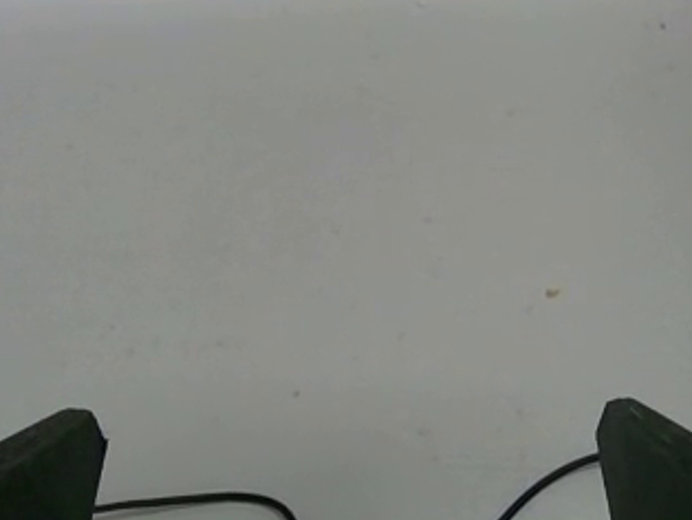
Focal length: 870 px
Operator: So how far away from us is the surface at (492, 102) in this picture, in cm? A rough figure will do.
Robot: 50 centimeters.
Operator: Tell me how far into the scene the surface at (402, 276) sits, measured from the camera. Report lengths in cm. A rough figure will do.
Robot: I'd estimate 43 centimeters.
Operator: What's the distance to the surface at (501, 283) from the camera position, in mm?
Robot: Its depth is about 418 millimeters.
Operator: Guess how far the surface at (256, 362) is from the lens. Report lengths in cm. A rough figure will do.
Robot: Looks like 40 centimeters.
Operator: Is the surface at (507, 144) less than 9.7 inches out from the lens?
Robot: No
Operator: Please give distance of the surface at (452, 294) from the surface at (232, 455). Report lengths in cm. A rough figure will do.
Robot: They're about 13 centimeters apart.
